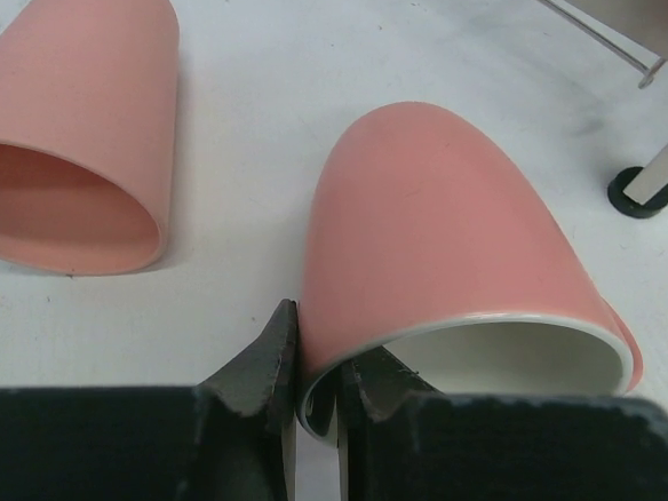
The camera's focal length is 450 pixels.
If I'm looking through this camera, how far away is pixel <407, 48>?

It's about 25 centimeters away.

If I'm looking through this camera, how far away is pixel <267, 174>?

It's about 22 centimeters away.

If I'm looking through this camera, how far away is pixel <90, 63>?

It's about 16 centimeters away.

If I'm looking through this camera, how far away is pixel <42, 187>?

It's about 20 centimeters away.

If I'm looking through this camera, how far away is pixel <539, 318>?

It's about 9 centimeters away.

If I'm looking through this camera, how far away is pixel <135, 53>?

It's about 18 centimeters away.

